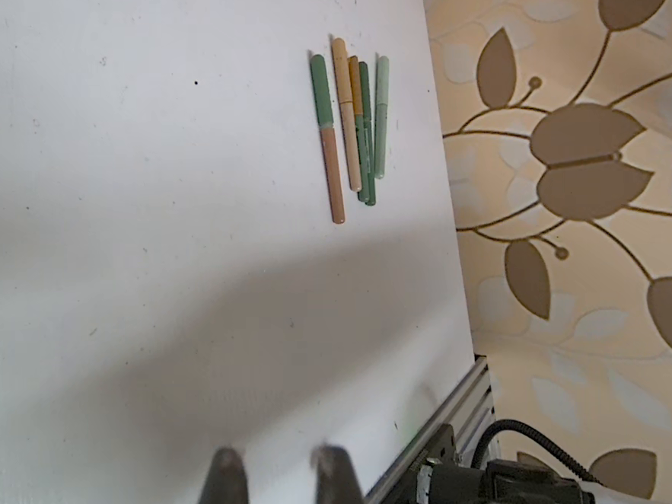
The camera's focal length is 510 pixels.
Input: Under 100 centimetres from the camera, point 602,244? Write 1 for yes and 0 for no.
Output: 1
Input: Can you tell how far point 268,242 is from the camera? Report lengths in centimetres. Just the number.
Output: 37.0
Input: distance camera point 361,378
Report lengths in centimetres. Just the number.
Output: 47.9
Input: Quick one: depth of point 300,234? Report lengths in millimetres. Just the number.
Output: 409
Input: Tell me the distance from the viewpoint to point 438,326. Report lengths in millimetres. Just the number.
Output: 667
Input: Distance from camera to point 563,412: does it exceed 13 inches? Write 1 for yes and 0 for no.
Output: 1
